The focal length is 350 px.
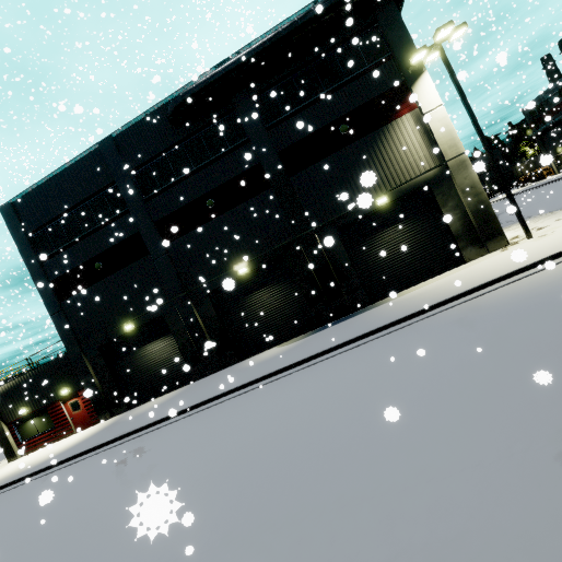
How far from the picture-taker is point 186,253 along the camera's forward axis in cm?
1988

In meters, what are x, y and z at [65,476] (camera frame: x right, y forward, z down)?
(-8.87, 13.76, 8.00)

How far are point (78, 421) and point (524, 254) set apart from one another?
2580cm

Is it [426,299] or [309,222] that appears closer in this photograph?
[426,299]

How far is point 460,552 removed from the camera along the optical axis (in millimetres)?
3644

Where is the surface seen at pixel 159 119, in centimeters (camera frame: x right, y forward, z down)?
(-689, 1959, -903)

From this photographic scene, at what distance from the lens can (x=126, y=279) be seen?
20.6 metres

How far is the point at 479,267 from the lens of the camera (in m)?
15.4

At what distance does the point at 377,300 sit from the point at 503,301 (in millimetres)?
8298

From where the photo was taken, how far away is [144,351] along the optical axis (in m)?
21.1

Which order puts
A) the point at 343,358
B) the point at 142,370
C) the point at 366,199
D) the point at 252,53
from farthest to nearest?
the point at 142,370 → the point at 252,53 → the point at 343,358 → the point at 366,199

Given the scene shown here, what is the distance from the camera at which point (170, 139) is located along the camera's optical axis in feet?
64.2

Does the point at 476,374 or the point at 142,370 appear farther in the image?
the point at 142,370

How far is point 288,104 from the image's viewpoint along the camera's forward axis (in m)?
18.6

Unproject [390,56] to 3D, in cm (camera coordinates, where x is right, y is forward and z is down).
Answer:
(531, 1761, -1094)

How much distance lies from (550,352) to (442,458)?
3330 millimetres

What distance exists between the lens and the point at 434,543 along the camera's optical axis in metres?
3.85

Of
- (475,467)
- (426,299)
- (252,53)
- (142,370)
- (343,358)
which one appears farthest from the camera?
(142,370)

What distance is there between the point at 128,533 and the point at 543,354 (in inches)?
353

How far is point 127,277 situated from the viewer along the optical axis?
20.5 meters

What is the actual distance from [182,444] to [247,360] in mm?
8264

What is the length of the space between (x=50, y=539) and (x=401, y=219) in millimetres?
18335
